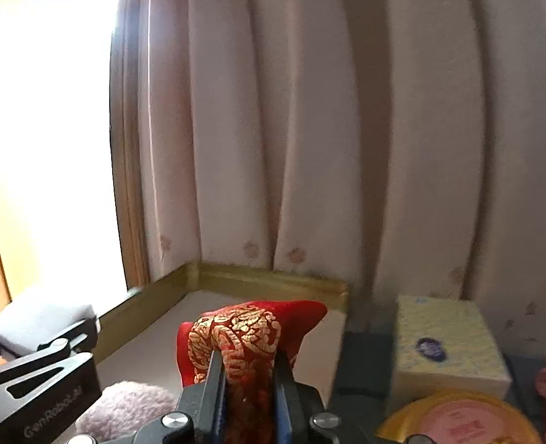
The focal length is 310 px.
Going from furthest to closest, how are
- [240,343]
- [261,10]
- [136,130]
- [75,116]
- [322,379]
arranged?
[75,116] → [136,130] → [261,10] → [322,379] → [240,343]

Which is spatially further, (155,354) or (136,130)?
(136,130)

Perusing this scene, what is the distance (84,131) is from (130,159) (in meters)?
0.23

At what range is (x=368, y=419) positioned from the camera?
7.39 inches

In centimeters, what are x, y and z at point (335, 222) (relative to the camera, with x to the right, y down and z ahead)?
(6.0, -0.1, 29.8)

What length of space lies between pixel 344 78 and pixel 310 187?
0.11m

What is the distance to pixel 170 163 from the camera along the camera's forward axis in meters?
0.32

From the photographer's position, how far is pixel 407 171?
0.26m

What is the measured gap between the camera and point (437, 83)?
8.98 inches

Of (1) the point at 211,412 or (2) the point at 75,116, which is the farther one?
(2) the point at 75,116

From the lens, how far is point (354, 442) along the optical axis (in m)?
0.06

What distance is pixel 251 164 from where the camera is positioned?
0.31 meters

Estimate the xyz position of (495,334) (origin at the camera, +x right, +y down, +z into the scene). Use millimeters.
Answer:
(252, 109, 268)

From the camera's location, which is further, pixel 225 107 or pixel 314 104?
pixel 225 107

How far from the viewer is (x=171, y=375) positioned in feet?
0.73

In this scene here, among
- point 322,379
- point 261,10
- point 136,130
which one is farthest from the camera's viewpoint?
point 136,130

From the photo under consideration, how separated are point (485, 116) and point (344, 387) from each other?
10.89 inches

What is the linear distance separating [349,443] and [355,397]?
18.1 centimetres

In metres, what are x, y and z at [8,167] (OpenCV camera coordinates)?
(-0.839, -0.228, 0.741)

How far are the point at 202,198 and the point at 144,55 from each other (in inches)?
9.58

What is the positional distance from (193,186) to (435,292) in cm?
27.9

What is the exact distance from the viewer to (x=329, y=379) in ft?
0.73

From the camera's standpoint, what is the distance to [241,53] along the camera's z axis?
279mm
